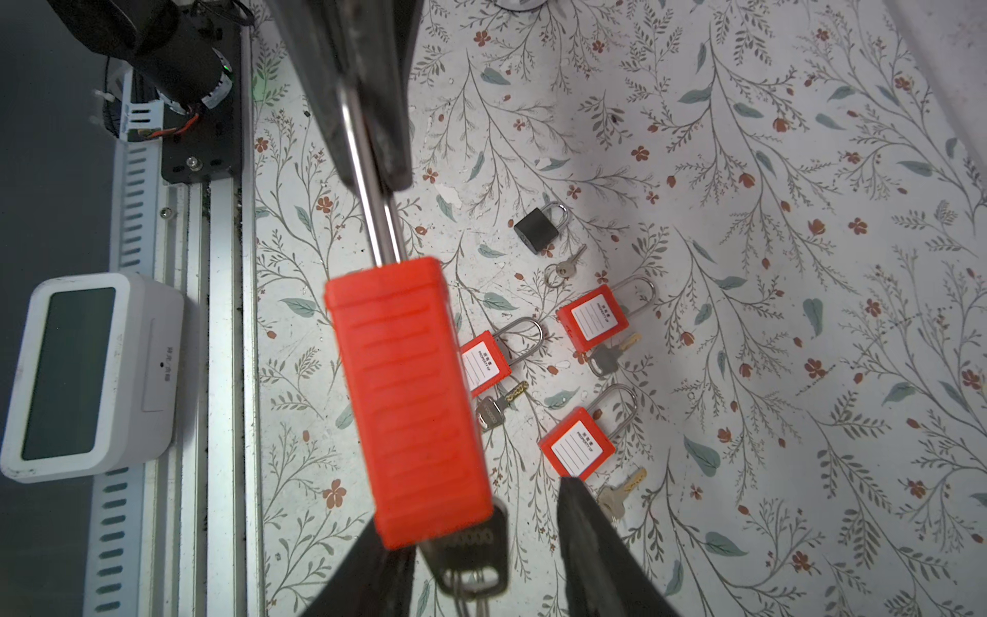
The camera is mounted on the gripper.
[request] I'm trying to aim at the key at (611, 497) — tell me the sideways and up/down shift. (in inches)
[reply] Right: 3.9 inches, down: 6.5 inches
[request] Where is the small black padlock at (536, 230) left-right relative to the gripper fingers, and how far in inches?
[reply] Right: 1.8 inches
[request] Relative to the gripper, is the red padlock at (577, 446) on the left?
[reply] No
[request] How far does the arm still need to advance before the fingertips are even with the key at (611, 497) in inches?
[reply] About 4.5 inches
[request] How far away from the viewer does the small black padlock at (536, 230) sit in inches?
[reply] About 12.3 inches
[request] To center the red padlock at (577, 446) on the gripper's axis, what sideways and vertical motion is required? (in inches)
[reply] Right: 2.7 inches, down: 4.9 inches
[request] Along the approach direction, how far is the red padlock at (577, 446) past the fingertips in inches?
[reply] About 4.9 inches
